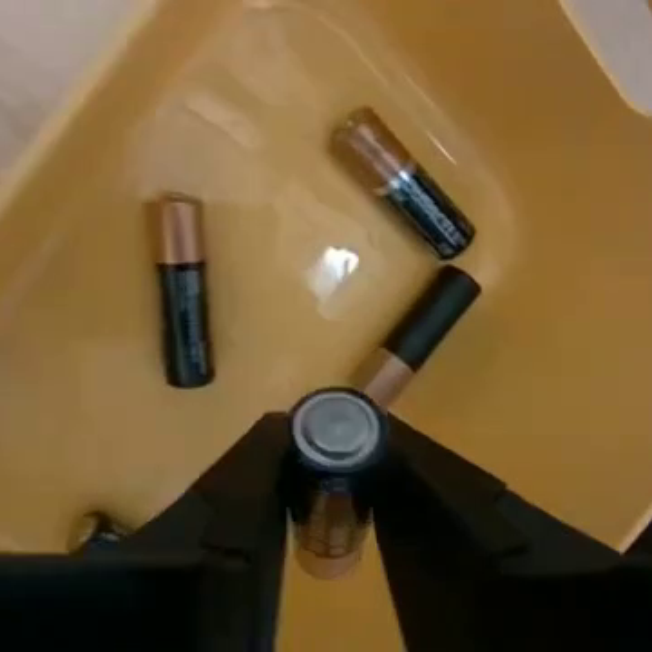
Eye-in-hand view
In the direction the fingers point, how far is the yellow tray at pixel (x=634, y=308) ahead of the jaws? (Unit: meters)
0.037
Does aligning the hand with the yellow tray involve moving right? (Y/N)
Y
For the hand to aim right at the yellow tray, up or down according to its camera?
up
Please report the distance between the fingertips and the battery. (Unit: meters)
0.028
